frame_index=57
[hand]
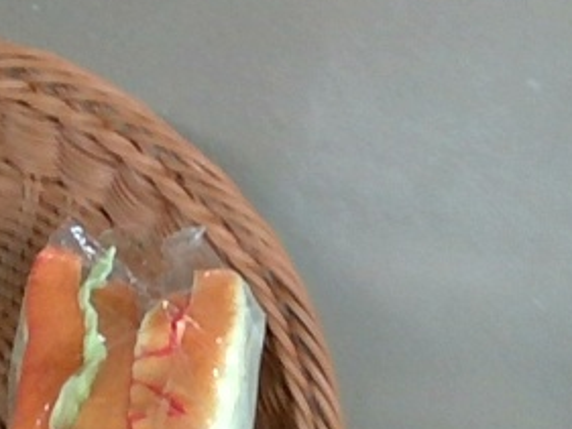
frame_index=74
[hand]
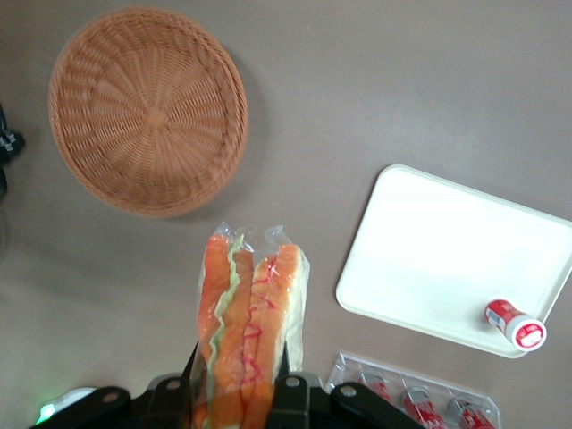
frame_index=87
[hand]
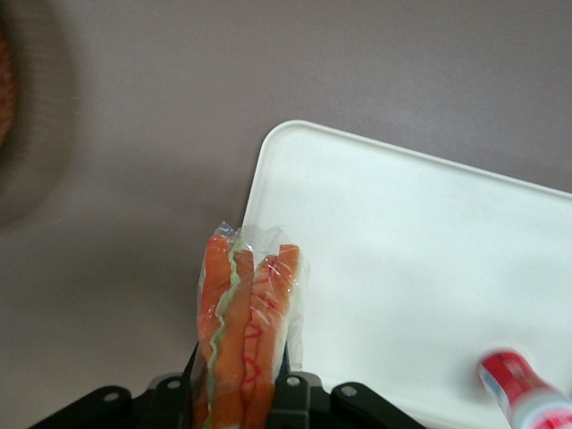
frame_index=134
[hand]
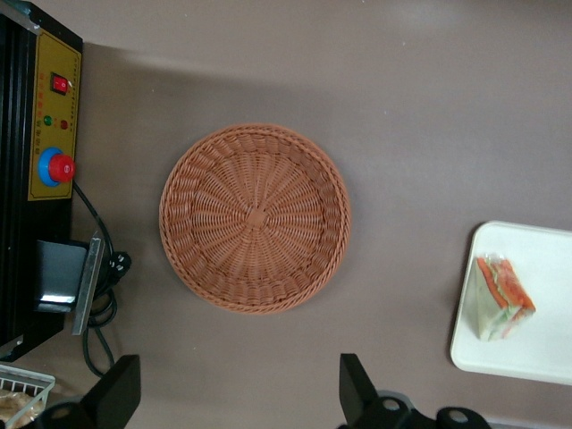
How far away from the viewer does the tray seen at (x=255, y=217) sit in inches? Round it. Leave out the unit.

22

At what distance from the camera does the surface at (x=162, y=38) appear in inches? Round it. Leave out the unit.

22

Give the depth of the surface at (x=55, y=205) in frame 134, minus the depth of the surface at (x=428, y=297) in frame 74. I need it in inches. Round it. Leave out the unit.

-3

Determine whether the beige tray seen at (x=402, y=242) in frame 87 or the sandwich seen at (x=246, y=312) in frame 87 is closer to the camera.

sandwich

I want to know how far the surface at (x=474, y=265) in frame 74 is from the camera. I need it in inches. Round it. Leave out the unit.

24

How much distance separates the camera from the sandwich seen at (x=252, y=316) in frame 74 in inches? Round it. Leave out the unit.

5

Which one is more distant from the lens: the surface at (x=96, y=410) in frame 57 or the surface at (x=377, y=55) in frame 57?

surface at (x=377, y=55) in frame 57

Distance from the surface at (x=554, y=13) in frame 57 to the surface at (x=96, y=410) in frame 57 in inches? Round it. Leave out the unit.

10

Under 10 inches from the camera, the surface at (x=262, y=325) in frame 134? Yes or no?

no

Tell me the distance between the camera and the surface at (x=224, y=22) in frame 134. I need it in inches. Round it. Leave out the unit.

22

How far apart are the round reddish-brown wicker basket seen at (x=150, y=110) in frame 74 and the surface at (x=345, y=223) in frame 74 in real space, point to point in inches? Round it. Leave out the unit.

14

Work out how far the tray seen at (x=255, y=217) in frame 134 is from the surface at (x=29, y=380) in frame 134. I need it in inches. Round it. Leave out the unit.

19

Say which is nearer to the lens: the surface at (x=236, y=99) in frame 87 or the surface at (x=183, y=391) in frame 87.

surface at (x=183, y=391) in frame 87

